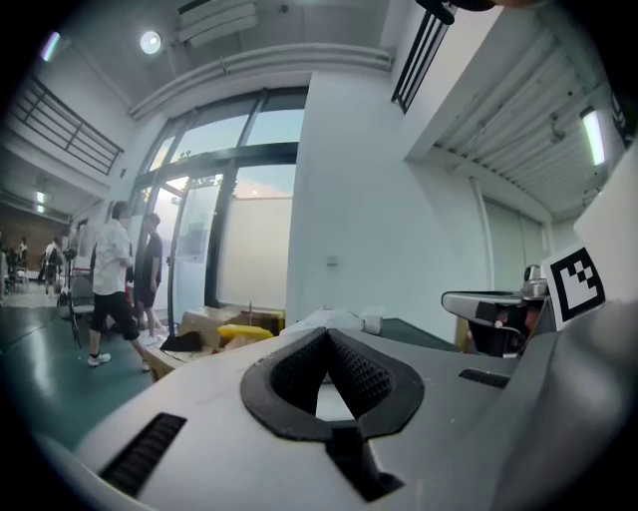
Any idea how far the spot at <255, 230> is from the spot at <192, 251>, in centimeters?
90

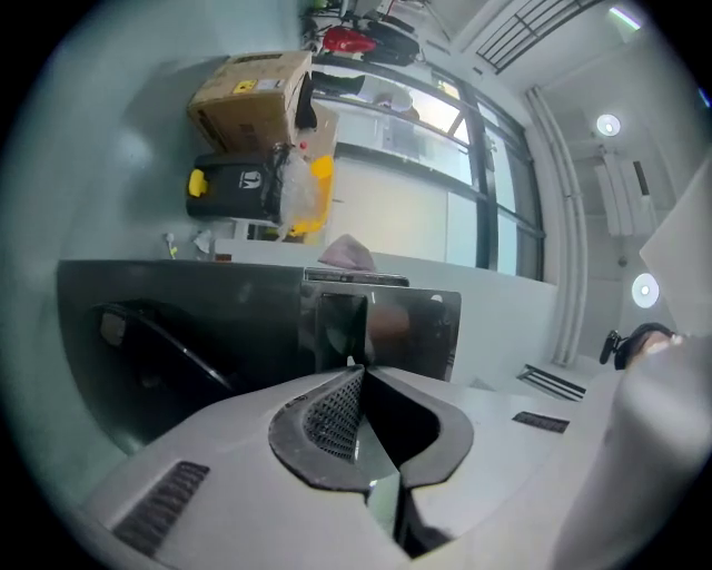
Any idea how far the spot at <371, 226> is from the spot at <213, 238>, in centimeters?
120

